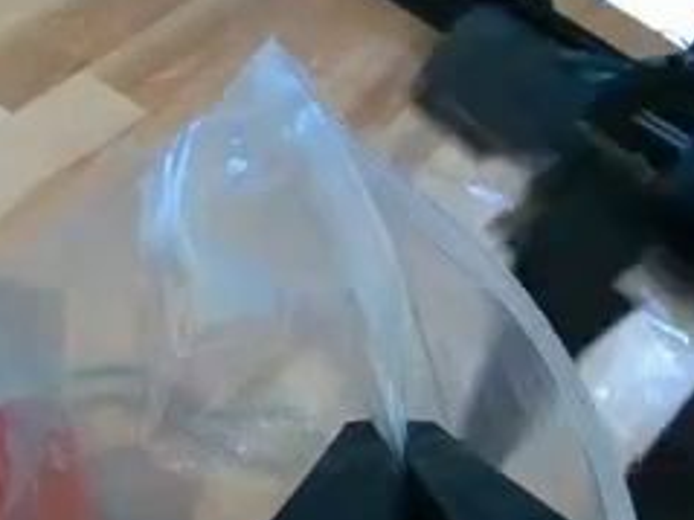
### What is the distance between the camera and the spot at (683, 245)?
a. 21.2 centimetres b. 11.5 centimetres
a

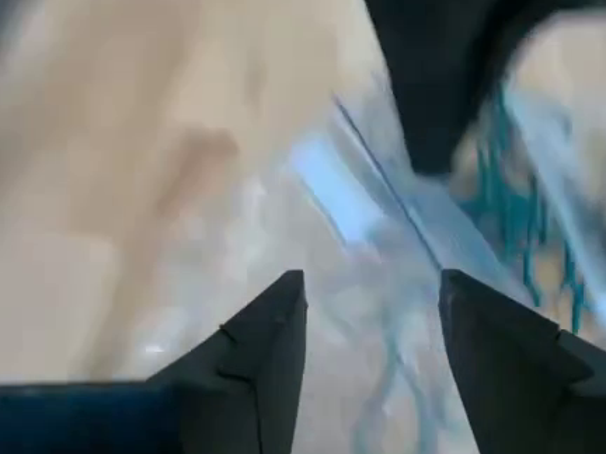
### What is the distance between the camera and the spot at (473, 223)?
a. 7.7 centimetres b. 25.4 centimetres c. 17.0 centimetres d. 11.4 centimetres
b

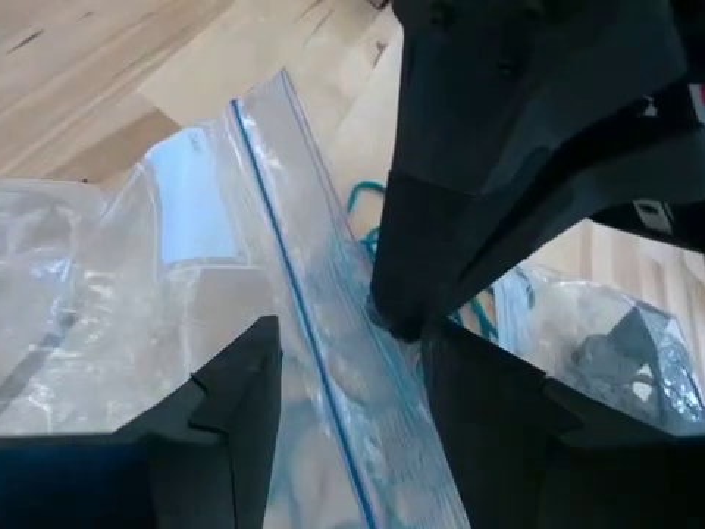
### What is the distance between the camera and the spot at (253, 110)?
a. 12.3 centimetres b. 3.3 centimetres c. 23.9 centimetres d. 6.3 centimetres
c

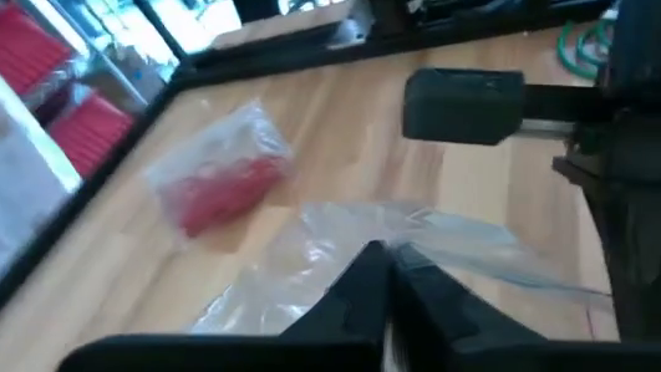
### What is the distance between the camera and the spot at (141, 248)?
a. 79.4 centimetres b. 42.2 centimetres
b

